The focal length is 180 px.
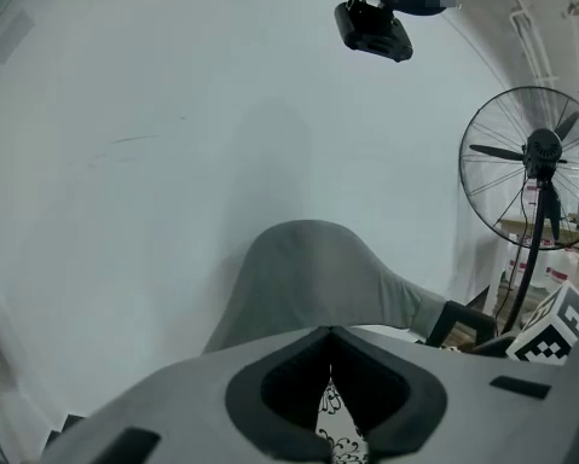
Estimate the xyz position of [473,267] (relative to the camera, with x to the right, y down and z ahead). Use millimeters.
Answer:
(1190, 234, 813)

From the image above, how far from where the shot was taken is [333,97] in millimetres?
458

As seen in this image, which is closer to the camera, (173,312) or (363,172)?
(173,312)

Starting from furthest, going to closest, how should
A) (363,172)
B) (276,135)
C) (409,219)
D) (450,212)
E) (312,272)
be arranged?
(450,212)
(409,219)
(363,172)
(276,135)
(312,272)

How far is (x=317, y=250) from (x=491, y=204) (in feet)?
3.013

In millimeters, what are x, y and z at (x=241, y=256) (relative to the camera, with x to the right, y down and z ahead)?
(-122, 61, 459)

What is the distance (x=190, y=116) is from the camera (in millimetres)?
384

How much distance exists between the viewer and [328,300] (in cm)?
40.3

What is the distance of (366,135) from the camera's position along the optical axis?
504 millimetres

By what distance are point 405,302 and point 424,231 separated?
441 millimetres

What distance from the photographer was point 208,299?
17.77 inches

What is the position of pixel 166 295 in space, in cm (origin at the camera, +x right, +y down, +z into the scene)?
(-31.7, 15.5, 42.3)

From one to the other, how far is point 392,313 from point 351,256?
0.177m

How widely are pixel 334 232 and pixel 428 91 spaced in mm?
803

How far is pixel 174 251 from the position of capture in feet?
1.376

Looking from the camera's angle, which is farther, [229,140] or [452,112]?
[452,112]

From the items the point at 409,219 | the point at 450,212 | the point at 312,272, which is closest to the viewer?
the point at 312,272

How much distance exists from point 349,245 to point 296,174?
23.0 centimetres

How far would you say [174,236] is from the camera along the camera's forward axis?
0.415 meters

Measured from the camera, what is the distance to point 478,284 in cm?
88.3

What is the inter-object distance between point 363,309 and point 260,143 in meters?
0.485

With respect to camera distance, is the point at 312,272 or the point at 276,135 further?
the point at 276,135

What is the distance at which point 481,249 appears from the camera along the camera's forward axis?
0.825 m
